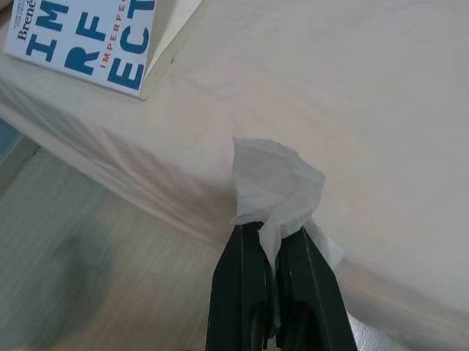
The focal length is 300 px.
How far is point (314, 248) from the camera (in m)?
0.078
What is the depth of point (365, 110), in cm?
21.5
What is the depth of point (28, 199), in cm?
86.8
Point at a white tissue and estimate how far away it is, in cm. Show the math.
Position in the image: (279, 188)
Opposite edges: (237, 203), (316, 206)
Apparent size = √((316 − 237)² + (206 − 203)²) = 79 px
Actual size ≈ 2.4 cm
Distance from the camera = focal length × actual size ÷ apparent size = 300 × 2.4 ÷ 79 = 9.1 cm
